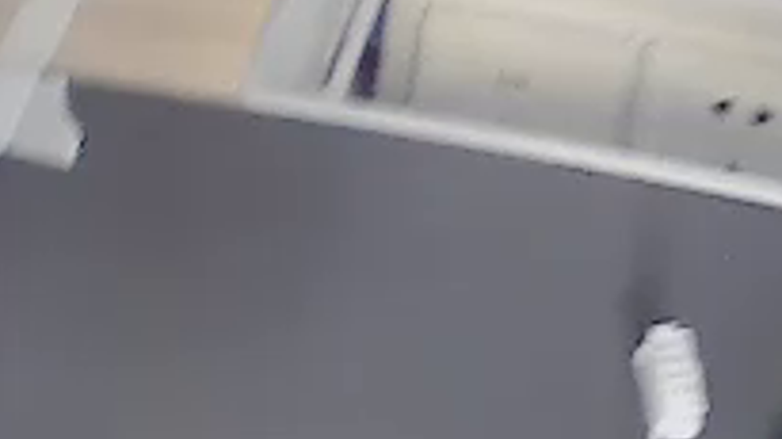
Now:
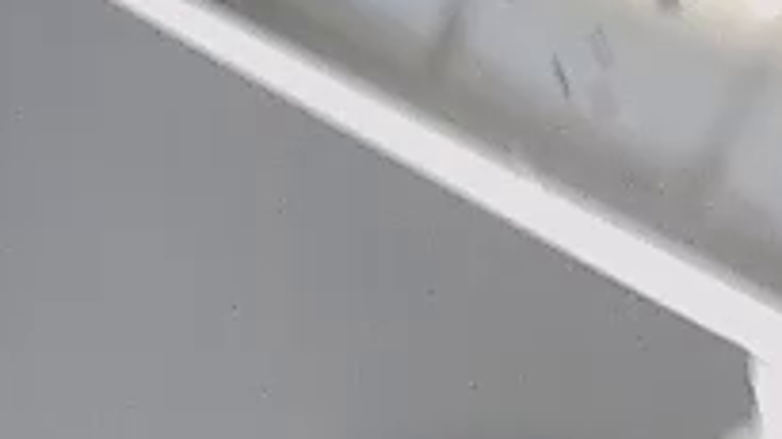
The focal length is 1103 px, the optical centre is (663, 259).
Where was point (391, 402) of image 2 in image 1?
[779, 340]
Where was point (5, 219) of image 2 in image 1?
[422, 315]
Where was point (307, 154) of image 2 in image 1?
[662, 209]
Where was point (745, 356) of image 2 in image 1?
out of view
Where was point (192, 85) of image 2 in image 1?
[557, 187]
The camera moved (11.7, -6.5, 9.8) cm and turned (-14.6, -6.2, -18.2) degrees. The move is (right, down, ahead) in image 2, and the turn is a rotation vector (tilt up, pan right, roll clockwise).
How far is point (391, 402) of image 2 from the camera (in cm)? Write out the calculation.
In image 1: (779, 340)
Lens distortion: too large to triangulate
Estimated depth ~ 19.4 cm
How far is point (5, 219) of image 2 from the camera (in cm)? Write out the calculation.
In image 1: (422, 315)
Lens distortion: too large to triangulate
Estimated depth ~ 18.6 cm
